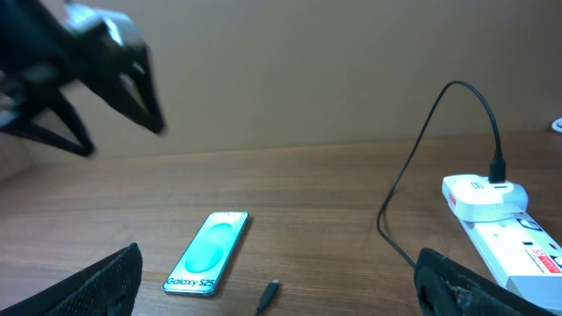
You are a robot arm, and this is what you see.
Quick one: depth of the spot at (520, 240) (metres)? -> 0.283 metres
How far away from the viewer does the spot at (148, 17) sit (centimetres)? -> 60.8 centimetres
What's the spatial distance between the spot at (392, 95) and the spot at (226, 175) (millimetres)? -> 370 millimetres
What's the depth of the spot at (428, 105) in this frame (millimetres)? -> 555 millimetres
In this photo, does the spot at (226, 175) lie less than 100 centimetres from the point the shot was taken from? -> Yes
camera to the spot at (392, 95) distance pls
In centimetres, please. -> 56.3 centimetres
